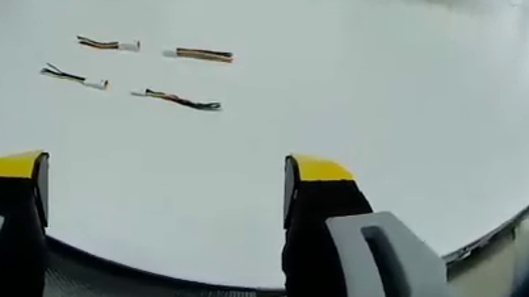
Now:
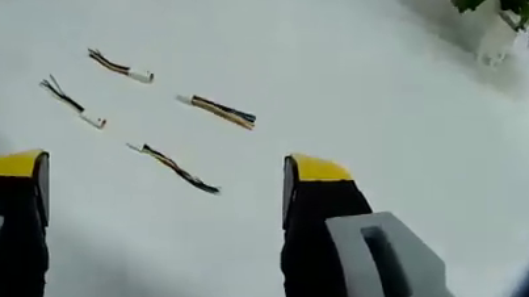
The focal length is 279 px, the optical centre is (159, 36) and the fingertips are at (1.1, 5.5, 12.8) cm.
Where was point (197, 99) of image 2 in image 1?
[181, 50]
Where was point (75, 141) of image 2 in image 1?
[83, 102]
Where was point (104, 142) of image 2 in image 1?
[109, 97]
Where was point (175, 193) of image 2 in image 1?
[178, 118]
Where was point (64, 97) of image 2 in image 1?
[65, 75]
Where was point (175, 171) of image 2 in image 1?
[176, 102]
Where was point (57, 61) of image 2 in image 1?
[50, 51]
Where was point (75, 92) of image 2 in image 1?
[73, 70]
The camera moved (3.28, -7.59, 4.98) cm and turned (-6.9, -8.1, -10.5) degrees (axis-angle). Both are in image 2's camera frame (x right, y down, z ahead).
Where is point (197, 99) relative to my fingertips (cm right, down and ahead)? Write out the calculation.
In image 1: (181, 50)
Lens distortion: small
Without the rotation = (181, 50) rotated by (6.9, 8.1, 10.5) degrees = (221, 24)
Parallax in y = 24 - 99 = -75 px
Pixels from centre = 24 - 36 = -12 px
Depth = (focal length * move down - pixels from centre * move ahead) / parallax = (279 * (-7.59) - (-12) * 4.98) / (-75) = (-2117.61 - (-59.76)) / (-75) = -2057.85 / (-75) = 27.4 cm
Right of the camera: about 3.8 cm
Down from the camera: about 6.4 cm
From the fingertips = (right, down, depth) - fingertips = (3.8, 6.4, 27.4) - (1.1, 5.5, 12.8) = (2.7, 0.9, 14.6) cm
Is that point where the fingertips would close? no
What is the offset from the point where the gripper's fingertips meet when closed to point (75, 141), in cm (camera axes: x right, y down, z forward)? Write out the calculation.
In image 1: (83, 102)
Lens distortion: too large to triangulate
Estimated depth: about 24.1 cm
Right of the camera: about -7.9 cm
Down from the camera: about 9.8 cm
From the fingertips = (right, down, depth) - fingertips = (-7.9, 9.8, 24.1) - (1.1, 5.5, 12.8) = (-9.0, 4.3, 11.3) cm
Is that point where the fingertips would close? no
